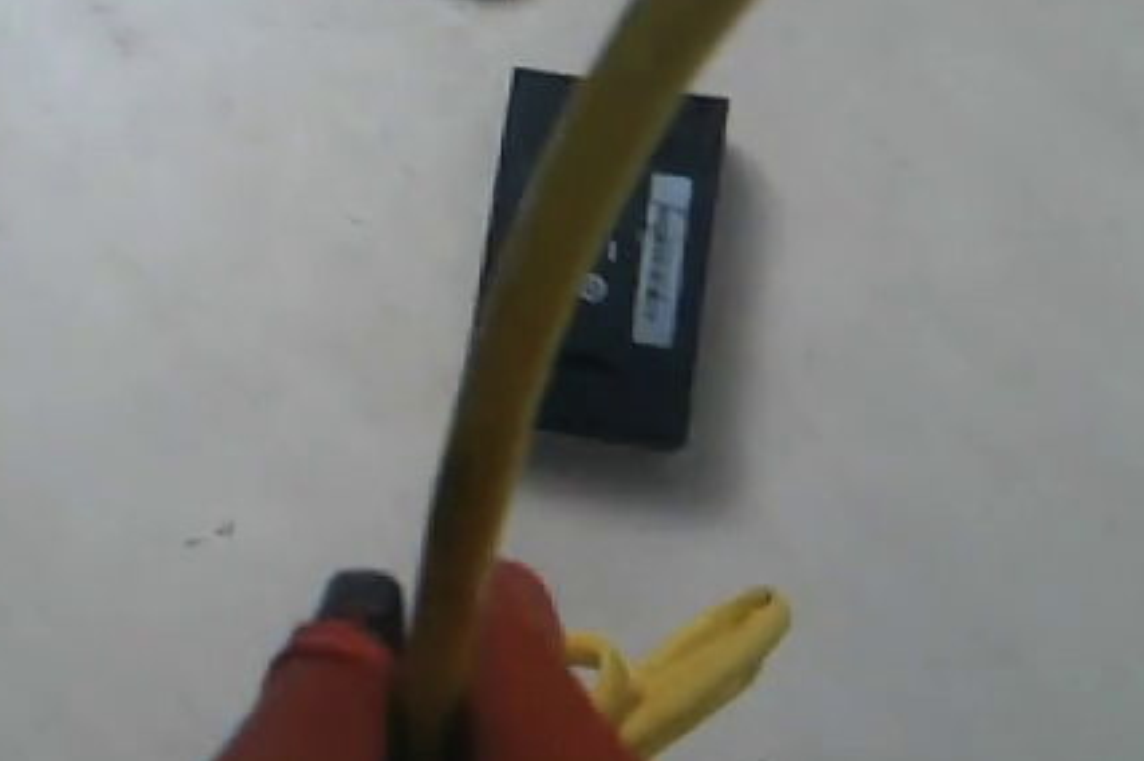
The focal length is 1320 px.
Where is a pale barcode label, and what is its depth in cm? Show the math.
Location: (671, 194)
Opposite edges: (652, 343), (672, 176)
Span in the image = sqrt((672 - 652)^2 + (343 - 176)^2) = 168 px
True span: about 4.0 cm
Depth = focal length * true span / span in the image = 1320 * 4.0 / 168 = 31.4 cm
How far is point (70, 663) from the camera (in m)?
0.322
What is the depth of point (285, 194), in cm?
33.7
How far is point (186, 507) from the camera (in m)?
0.326
